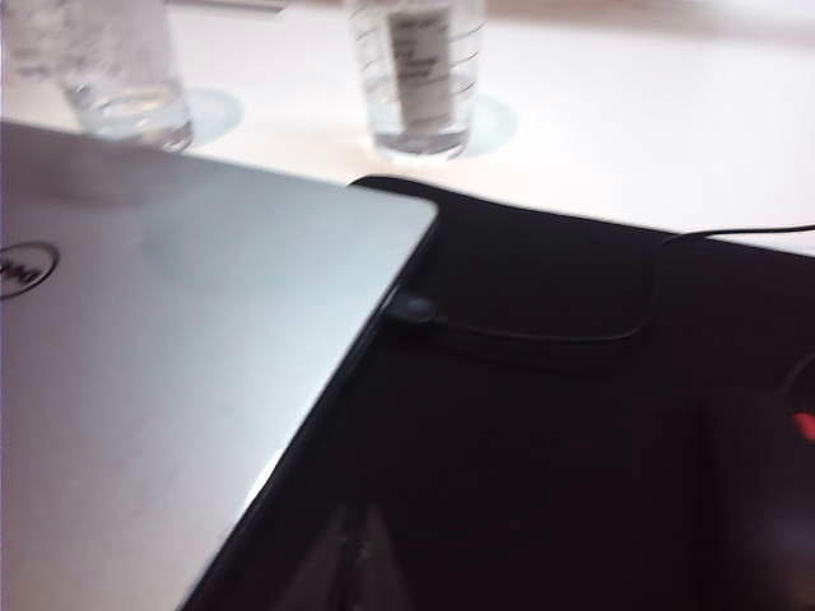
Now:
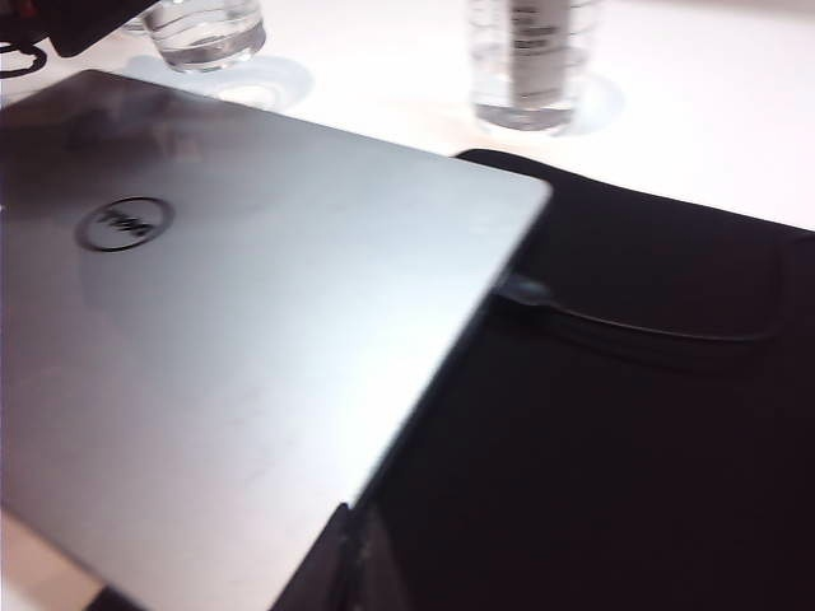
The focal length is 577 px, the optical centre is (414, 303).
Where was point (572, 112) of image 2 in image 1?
[466, 135]
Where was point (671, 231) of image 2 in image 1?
[554, 243]
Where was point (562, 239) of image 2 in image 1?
[453, 258]
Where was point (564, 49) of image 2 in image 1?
[448, 78]
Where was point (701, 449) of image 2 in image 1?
[573, 447]
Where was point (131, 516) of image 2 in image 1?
[11, 563]
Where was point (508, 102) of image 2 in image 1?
[403, 129]
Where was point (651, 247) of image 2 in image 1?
[535, 259]
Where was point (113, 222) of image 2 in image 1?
[3, 268]
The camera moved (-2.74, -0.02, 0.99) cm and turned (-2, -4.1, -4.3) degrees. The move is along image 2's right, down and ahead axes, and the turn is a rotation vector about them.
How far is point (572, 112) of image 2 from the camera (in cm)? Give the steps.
Same point in image 1: (466, 135)
Lens distortion: small
Corrected for the turn = (466, 135) rotated by (2, 4.1, 4.3) degrees = (522, 117)
Parallax in x = 522 - 572 = -50 px
Pixels from centre = 522 - 414 = 108 px
Depth = (focal length · move right - pixels from centre · move ahead) / parallax = (577 · (-2.74) - 108 · 0.99) / (-50) = (-1580.98 - 106.92) / (-50) = -1687.9 / (-50) = 33.8 cm
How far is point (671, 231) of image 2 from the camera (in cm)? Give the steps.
Same point in image 1: (554, 243)
Lens distortion: small
Corrected for the turn = (554, 243) rotated by (2, 4.1, 4.3) degrees = (604, 234)
Parallax in x = 604 - 671 = -67 px
Pixels from centre = 604 - 414 = 190 px
Depth = (focal length · move right - pixels from centre · move ahead) / parallax = (577 · (-2.74) - 190 · 0.99) / (-67) = (-1580.98 - 188.1) / (-67) = -1769.08 / (-67) = 26.4 cm
